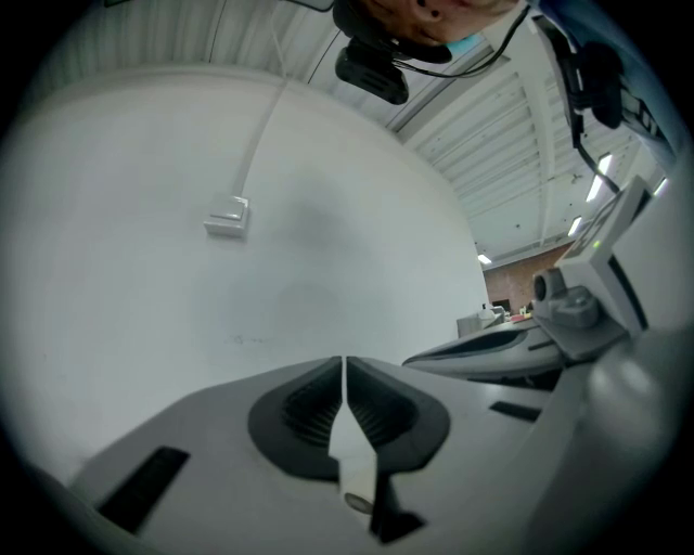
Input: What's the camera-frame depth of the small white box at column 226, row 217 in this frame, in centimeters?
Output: About 27.0 centimeters
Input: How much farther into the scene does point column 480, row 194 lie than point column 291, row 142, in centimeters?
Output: About 142.9 centimeters
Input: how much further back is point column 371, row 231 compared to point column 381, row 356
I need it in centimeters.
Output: About 11.3 centimeters
